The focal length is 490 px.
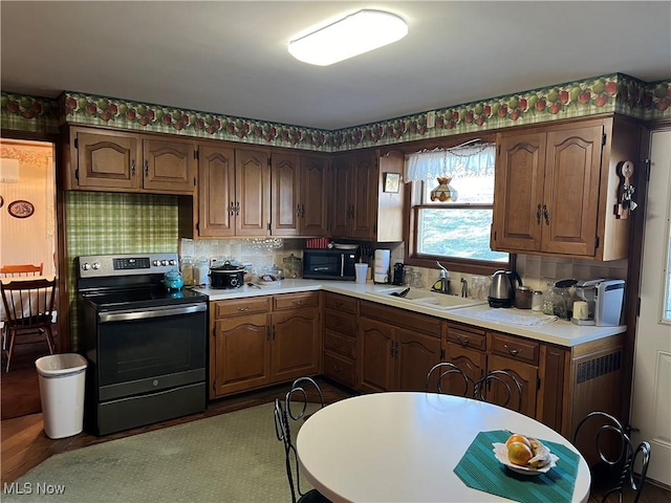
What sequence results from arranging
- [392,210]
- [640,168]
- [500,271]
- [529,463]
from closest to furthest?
[529,463] < [640,168] < [500,271] < [392,210]

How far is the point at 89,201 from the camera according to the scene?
371 centimetres

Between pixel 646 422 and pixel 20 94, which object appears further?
pixel 20 94

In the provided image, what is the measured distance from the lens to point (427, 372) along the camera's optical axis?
3318 mm

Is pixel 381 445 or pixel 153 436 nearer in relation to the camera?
pixel 381 445

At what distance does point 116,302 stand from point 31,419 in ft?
3.67

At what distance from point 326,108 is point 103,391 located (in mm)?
2526

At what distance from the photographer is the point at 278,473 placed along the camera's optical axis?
2832 millimetres

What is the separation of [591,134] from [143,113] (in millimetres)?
3008

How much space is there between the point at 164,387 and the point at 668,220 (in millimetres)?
3392

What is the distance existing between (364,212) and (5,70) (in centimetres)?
270

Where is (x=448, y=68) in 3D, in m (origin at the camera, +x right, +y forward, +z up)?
(0.60, 2.60, 0.98)

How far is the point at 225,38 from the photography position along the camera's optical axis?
86.6 inches

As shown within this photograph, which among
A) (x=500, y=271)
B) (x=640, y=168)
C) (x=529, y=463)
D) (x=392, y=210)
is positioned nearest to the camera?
(x=529, y=463)

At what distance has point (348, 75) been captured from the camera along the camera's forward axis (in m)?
2.77

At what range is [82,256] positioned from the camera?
3.68m

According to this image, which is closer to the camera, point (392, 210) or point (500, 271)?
point (500, 271)

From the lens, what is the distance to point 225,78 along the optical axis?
286 centimetres

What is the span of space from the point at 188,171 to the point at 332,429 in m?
2.66

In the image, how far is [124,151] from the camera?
353 cm

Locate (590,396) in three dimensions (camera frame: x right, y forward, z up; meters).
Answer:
(1.42, 2.71, -0.81)

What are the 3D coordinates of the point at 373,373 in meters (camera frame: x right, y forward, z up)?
(0.30, 3.79, -0.95)

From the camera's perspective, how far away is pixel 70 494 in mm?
2582
